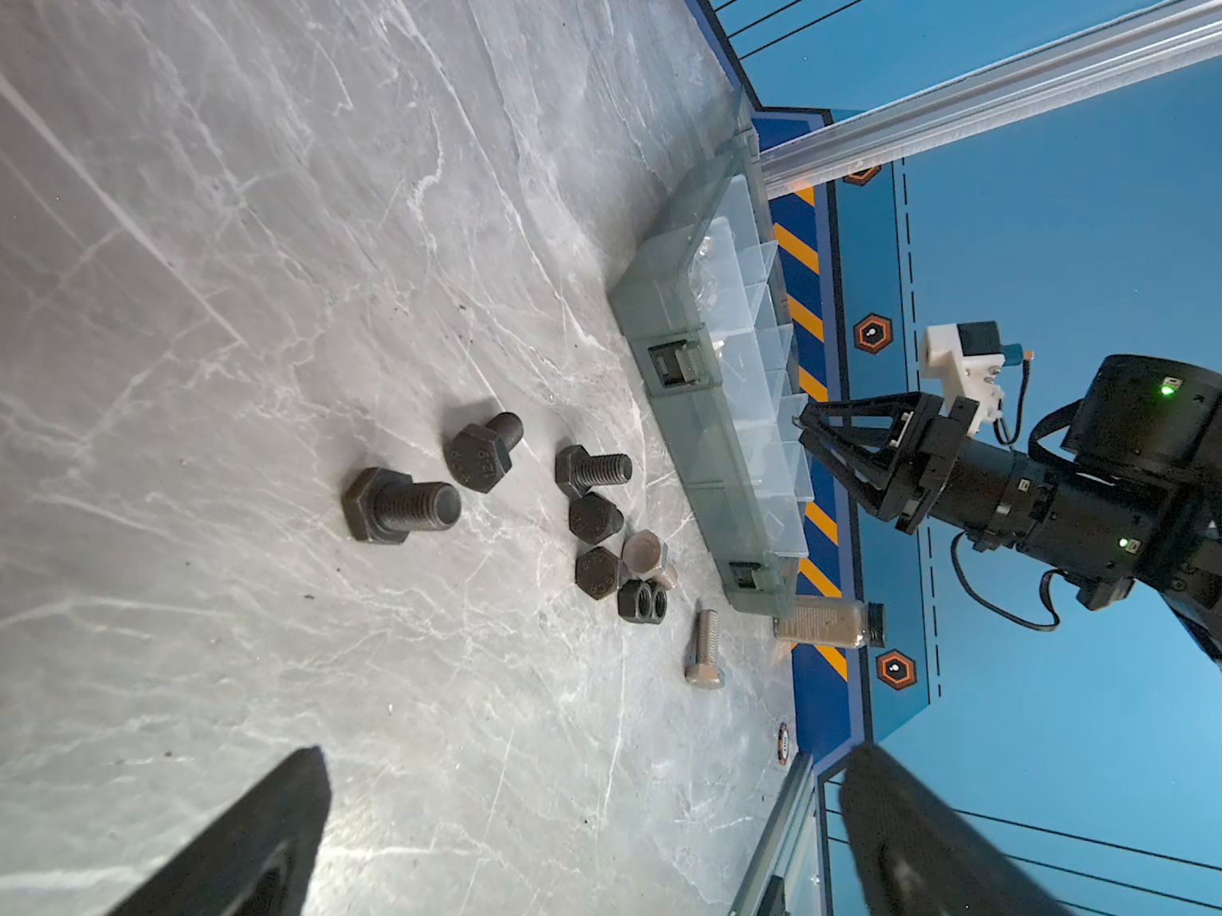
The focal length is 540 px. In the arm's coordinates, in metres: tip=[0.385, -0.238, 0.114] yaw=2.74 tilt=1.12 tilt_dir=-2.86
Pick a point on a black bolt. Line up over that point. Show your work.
Black bolt: at (391, 508)
Where the gripper would land: (271, 702)
Offset right in the picture: about 0.023 m
Offset up in the picture: about 0.050 m
Picture right, in the arm's axes = (cos(yaw), sin(yaw)) = (cos(2.74), sin(2.74)) = (-0.920, 0.391)
Picture up, in the arm's axes = (-sin(yaw), cos(yaw)) = (-0.391, -0.920)
Move = offset right * picture right + offset up * picture up = 0.023 * (-0.920, 0.391) + 0.050 * (-0.391, -0.920) = (-0.041, -0.037) m
New position = tip + move = (0.385, -0.238) + (-0.041, -0.037) = (0.344, -0.275) m
Distance to move = sqrt((-0.041)^2 + (-0.037)^2) = 0.055 m
Lined up before the move (within 0.02 m)? 0.055 >= 0.02, so no
